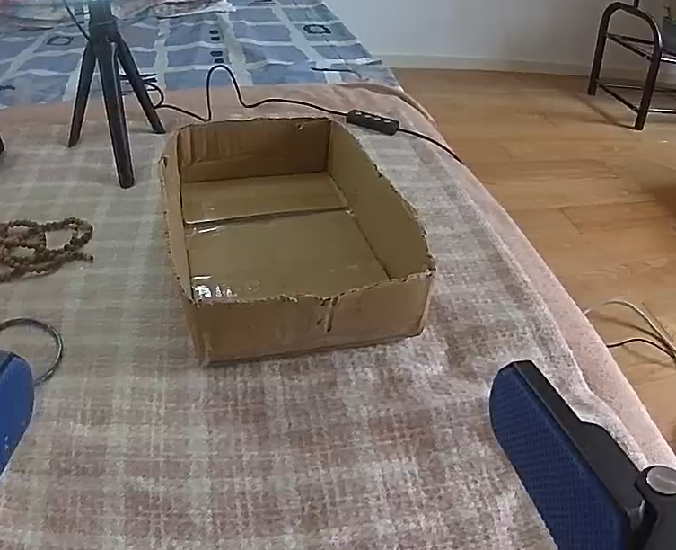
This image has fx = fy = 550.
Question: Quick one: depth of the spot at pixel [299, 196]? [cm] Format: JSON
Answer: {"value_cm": 53.0}

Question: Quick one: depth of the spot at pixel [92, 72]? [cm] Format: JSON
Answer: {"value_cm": 54.8}

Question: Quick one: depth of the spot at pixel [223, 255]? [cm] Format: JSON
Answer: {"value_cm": 45.2}

